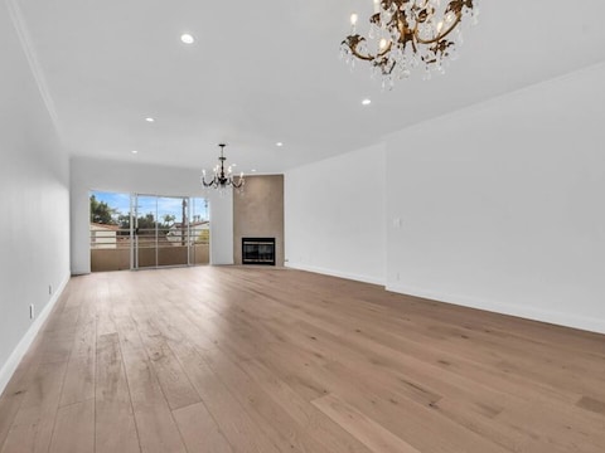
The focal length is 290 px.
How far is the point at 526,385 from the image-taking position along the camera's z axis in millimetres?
2154

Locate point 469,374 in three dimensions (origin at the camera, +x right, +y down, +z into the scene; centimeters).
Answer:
(122, 109, 228)

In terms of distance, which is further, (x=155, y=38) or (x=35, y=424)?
(x=155, y=38)

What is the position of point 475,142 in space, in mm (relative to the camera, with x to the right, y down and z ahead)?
(2364, -1162, 4282)

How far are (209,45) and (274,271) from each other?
5.73 metres

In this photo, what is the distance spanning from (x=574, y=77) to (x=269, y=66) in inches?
131

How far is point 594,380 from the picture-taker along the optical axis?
2.28m

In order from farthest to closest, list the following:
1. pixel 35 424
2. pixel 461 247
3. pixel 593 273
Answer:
1. pixel 461 247
2. pixel 593 273
3. pixel 35 424

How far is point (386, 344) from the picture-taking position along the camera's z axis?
9.23ft

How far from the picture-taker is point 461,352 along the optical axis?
2676mm

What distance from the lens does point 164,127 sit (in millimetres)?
4611

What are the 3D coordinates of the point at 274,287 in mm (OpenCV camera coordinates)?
(-558, 1128, 5406)

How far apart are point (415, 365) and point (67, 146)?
690cm

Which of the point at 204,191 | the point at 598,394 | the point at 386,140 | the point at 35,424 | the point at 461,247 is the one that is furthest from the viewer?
the point at 204,191

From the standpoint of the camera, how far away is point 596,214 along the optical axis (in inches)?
133

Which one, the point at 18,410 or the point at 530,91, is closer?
the point at 18,410

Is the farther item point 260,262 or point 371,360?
point 260,262

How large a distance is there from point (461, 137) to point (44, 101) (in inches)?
216

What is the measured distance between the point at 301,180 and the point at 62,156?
526 cm

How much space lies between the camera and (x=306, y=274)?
277 inches

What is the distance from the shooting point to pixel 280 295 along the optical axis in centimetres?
477

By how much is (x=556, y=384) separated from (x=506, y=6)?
277cm

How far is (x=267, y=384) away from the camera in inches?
78.8
